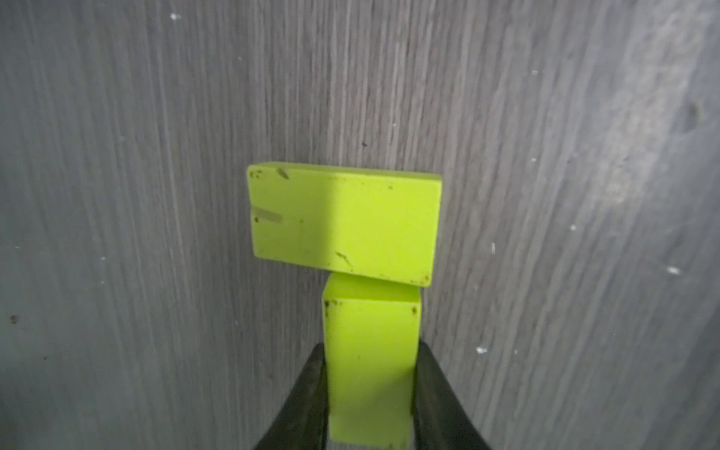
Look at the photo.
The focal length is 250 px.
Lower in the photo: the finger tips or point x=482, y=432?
point x=482, y=432
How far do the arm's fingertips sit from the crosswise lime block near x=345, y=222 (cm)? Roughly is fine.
approx 5 centimeters
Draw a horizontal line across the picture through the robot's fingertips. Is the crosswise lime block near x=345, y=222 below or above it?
above
